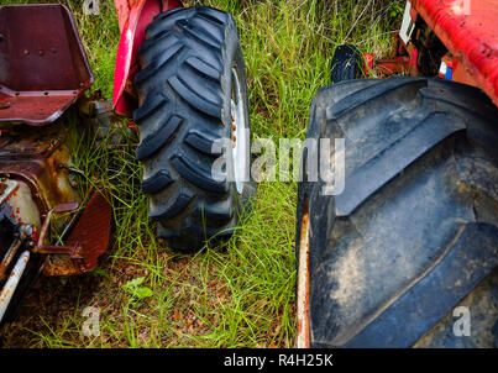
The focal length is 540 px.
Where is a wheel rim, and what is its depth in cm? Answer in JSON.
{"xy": [239, 131], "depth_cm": 291.9}
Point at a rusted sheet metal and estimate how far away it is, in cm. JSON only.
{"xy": [82, 241], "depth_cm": 222.5}
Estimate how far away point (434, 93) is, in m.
1.516
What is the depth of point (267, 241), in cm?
250.9
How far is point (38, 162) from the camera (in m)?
2.155
